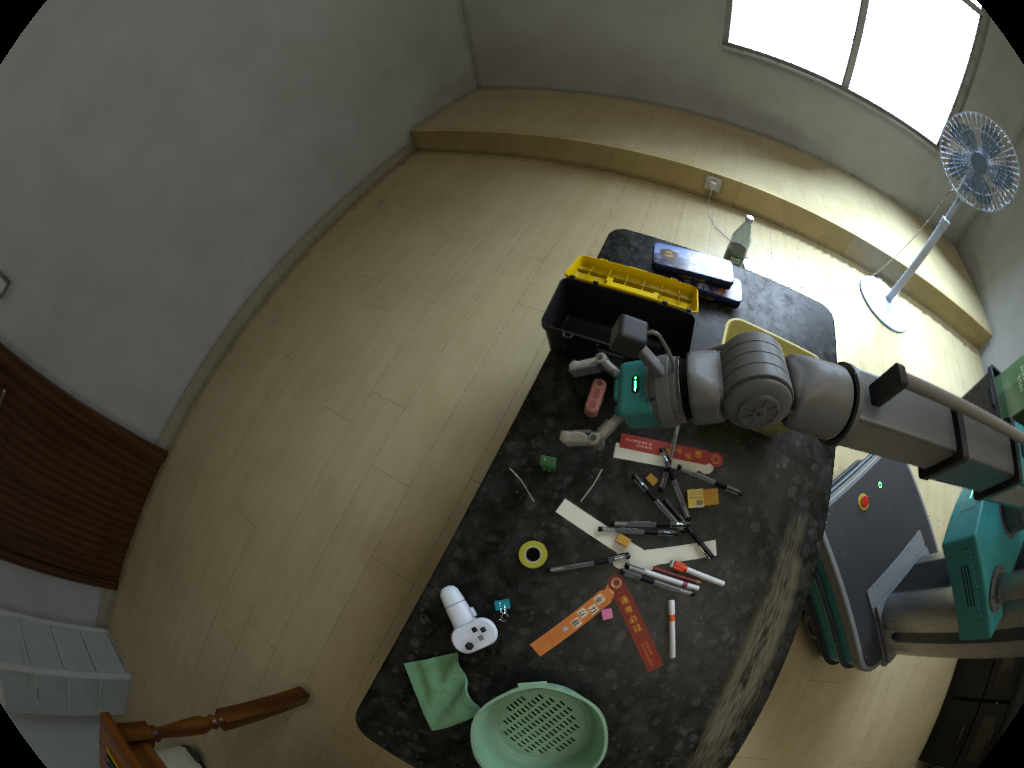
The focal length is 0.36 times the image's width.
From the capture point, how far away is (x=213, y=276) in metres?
1.321

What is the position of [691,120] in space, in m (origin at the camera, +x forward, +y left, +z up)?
(1.824, -1.233, 1.811)

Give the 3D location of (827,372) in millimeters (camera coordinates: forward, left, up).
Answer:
(233, -275, 10)

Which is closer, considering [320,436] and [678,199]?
[320,436]

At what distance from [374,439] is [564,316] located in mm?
795

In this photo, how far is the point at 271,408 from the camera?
51.76 inches

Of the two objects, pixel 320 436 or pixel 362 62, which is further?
pixel 362 62

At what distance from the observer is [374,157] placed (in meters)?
1.944

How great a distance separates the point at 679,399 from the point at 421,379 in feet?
3.599

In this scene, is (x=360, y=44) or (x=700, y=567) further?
(x=360, y=44)

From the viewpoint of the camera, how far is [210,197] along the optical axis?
1128 mm

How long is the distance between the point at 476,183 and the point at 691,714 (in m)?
2.331

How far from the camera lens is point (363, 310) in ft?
4.890

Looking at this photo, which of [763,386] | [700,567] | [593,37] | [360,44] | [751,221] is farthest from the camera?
[593,37]

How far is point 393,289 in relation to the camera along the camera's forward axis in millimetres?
1524

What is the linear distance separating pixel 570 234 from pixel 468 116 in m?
1.438

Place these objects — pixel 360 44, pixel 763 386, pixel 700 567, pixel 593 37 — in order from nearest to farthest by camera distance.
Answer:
pixel 763 386 < pixel 700 567 < pixel 360 44 < pixel 593 37

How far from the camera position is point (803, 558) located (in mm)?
484

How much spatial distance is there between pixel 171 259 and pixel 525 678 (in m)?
1.993

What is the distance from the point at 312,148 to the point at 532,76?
6.015 feet

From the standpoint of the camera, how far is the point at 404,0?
4.414 ft

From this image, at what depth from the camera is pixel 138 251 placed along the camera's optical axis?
0.893m

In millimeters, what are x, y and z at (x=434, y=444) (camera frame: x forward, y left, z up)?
(1159, 253, -198)
